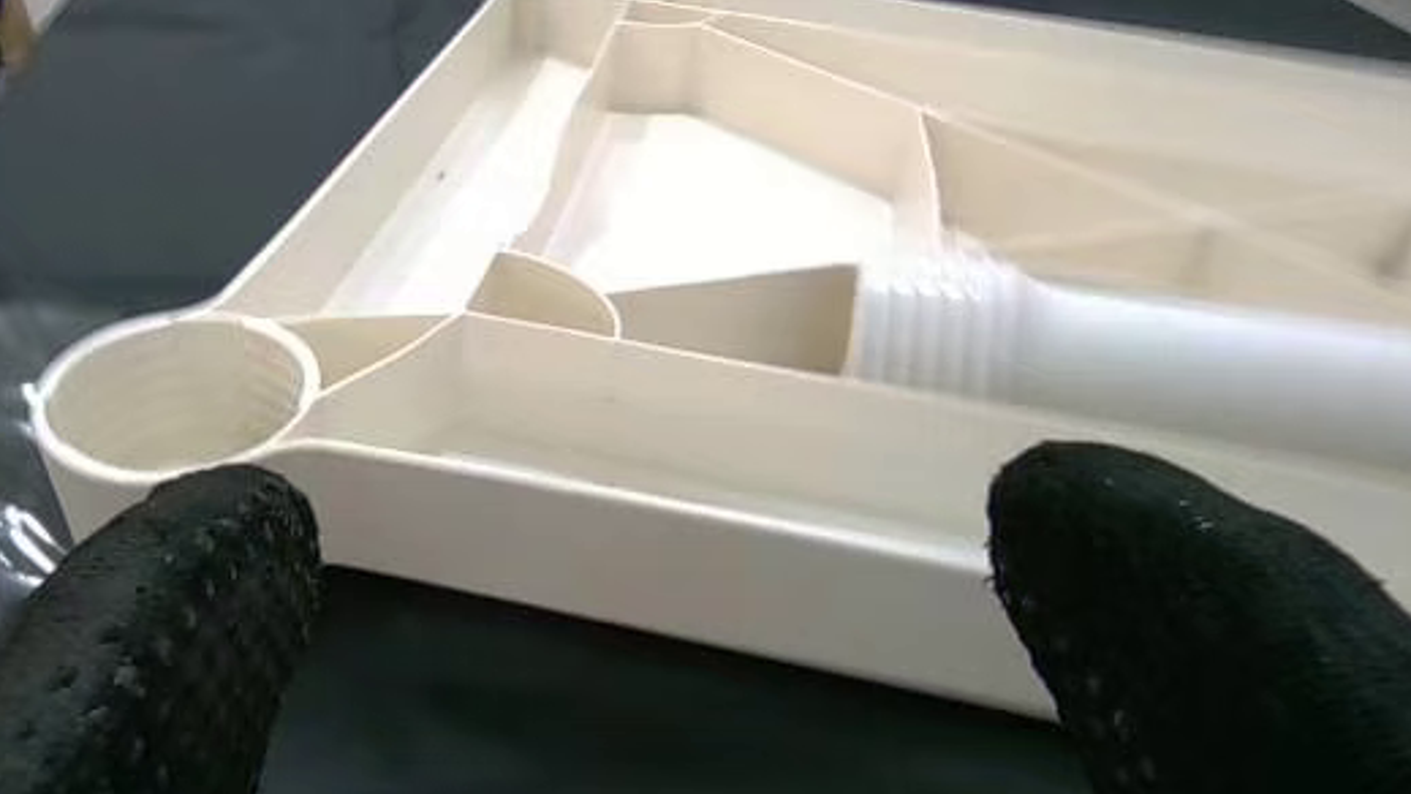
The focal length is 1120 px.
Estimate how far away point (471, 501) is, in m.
0.182
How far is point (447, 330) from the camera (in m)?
0.203
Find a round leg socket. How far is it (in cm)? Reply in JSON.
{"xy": [178, 392], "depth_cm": 21.0}
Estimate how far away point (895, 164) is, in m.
0.348
